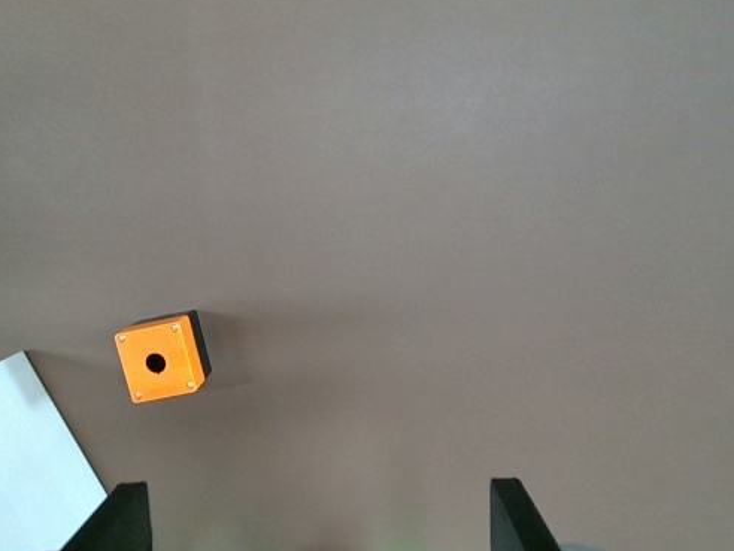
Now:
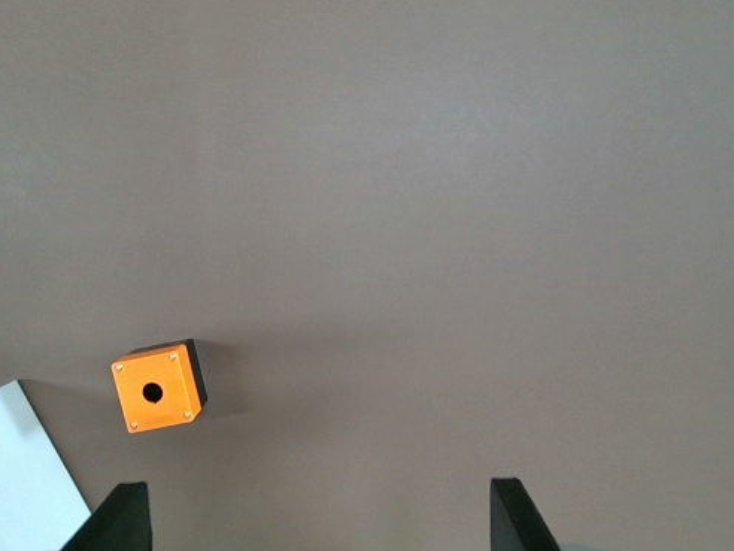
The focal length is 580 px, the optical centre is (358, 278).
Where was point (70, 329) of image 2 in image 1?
[74, 300]
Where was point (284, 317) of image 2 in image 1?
[287, 288]
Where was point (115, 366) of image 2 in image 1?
[118, 337]
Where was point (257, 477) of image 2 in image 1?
[262, 447]
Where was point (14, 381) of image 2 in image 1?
[20, 352]
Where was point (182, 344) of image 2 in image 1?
[185, 315]
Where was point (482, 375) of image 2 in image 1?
[488, 347]
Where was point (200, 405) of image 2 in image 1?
[204, 376]
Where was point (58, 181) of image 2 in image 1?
[59, 151]
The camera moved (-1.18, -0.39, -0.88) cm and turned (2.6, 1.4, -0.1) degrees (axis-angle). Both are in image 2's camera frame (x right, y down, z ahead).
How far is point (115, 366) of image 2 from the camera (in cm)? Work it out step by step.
Match in image 1: (118, 337)
Lens distortion: small
With the camera's turn undone = (118, 337) rotated by (-2.6, -1.4, 0.1) degrees = (100, 364)
Shift in x = 100 - 115 = -15 px
Pixels from centre = 100 - 358 = -258 px
Depth = (focal length * move right - pixels from centre * move ahead) / shift = (580 * (-1.18) - (-258) * (-0.88)) / (-15) = (-684.4 - 227.04) / (-15) = -911.44 / (-15) = 60.8 cm
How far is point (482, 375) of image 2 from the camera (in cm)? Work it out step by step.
Match in image 1: (488, 347)
Lens distortion: small
With the camera's turn undone = (488, 347) rotated by (-2.6, -1.4, 0.1) degrees = (474, 374)
Shift in x = 474 - 482 = -8 px, too small to triangulate
Depth by eye: about 66.3 cm
